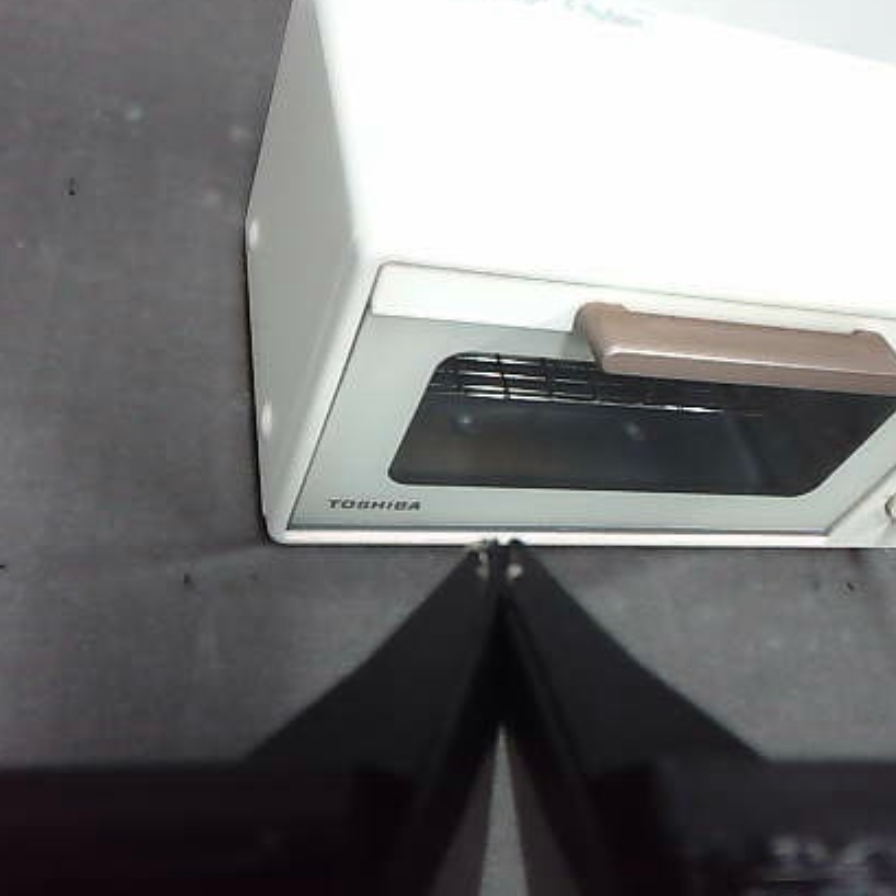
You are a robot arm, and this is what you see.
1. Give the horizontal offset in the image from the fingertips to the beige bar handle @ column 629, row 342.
Right by 4.3 cm
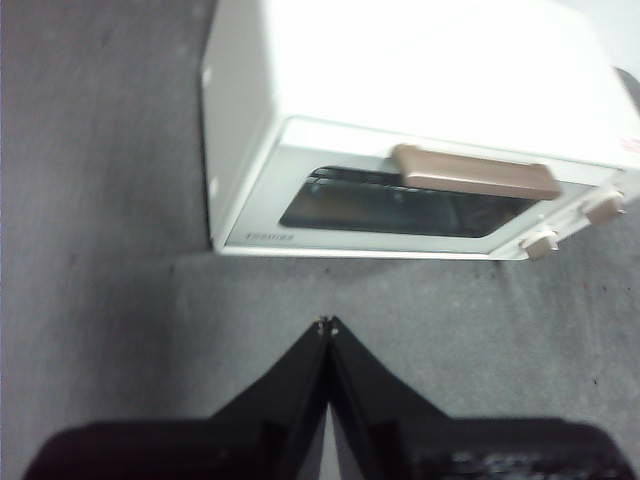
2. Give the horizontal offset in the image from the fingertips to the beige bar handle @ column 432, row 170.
Right by 6.4 cm
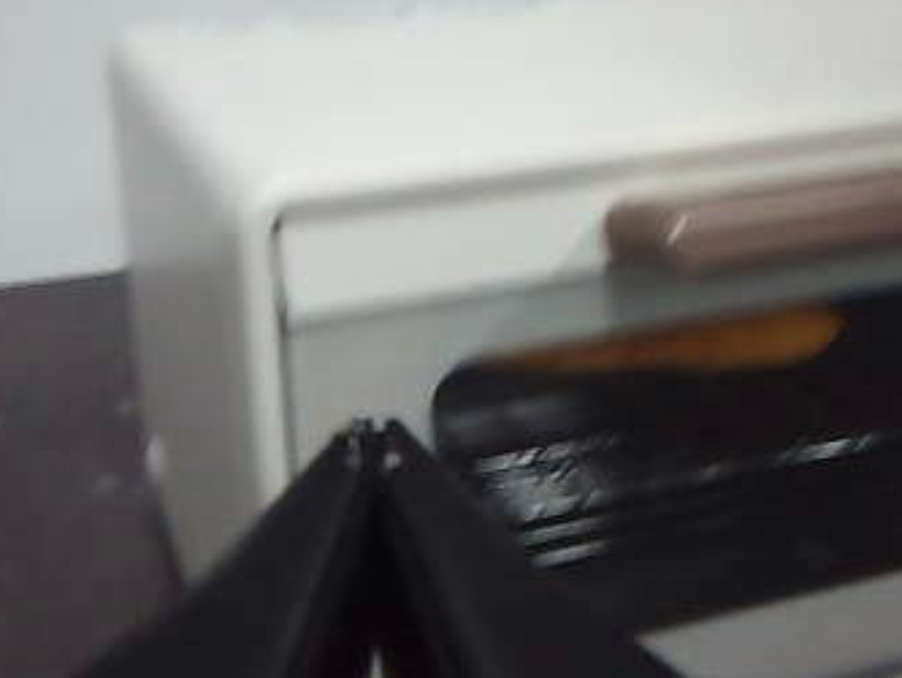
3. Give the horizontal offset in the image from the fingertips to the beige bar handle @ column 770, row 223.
Right by 8.1 cm
